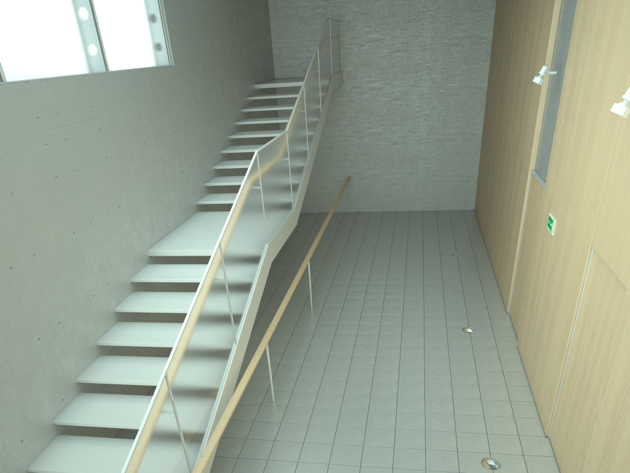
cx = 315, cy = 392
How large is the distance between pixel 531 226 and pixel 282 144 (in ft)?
11.0

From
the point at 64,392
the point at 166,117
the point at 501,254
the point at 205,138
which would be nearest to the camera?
the point at 64,392

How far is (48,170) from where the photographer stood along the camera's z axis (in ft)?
15.4

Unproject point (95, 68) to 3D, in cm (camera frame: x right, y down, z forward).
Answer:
(-225, -332, 535)

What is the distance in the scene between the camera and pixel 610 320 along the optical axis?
12.9ft

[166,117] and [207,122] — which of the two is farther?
[207,122]

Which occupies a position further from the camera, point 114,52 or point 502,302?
point 502,302

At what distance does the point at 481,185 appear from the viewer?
38.2ft

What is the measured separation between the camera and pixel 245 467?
537 centimetres

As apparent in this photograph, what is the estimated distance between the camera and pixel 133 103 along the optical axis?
6.03 metres

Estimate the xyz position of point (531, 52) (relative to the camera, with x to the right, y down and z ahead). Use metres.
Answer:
(2.90, -4.55, 7.00)

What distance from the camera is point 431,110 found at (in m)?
11.8

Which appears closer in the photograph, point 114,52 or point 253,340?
point 114,52

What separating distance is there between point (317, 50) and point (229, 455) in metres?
7.16

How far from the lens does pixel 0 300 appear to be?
4201 mm

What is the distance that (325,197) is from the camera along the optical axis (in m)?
13.2

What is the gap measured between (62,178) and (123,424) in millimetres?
2367

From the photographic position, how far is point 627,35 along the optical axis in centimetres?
376

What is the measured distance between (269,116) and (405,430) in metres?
9.04

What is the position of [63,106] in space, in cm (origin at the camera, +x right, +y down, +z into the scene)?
(-233, -265, 484)

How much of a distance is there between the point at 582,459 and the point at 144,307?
459 centimetres

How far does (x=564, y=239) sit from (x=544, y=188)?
1.21 m

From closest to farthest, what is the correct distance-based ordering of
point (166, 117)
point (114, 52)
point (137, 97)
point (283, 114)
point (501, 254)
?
point (114, 52) < point (137, 97) < point (166, 117) < point (501, 254) < point (283, 114)
